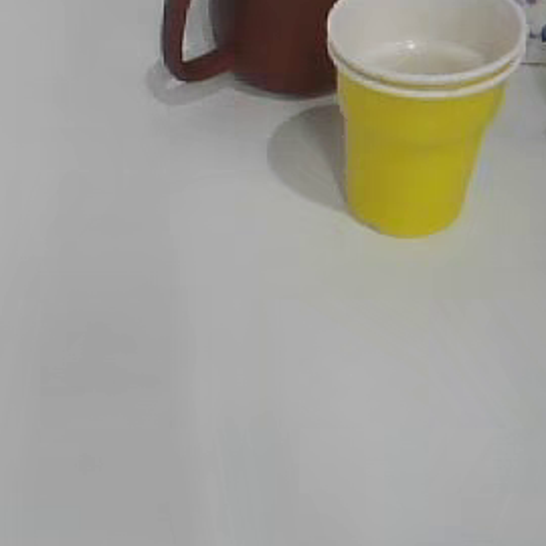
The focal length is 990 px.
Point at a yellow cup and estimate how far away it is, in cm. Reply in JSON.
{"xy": [427, 47], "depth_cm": 40.2}
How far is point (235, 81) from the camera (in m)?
0.499
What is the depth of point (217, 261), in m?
0.415
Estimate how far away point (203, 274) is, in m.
0.411
